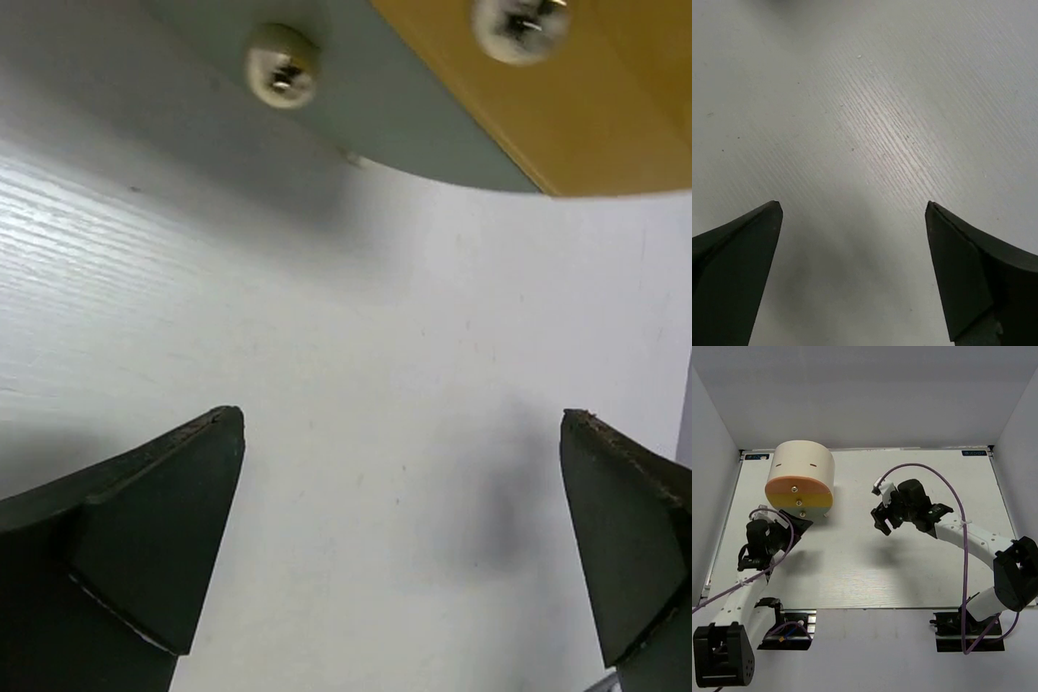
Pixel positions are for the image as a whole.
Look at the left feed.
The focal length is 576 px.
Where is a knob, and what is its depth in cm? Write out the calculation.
Position in the image: (282, 66)
Edge pixels: (244, 65), (317, 65)
Span in pixels = 317 − 244 = 73 px
Actual span ≈ 2.1 cm
Distance from the camera = focal length × actual span / span in pixels = 576 × 2.1 / 73 = 16.6 cm
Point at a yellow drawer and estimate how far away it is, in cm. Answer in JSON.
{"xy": [621, 103], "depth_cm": 15.3}
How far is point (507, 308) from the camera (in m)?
0.403
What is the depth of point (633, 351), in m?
0.618
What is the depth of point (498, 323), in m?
0.396
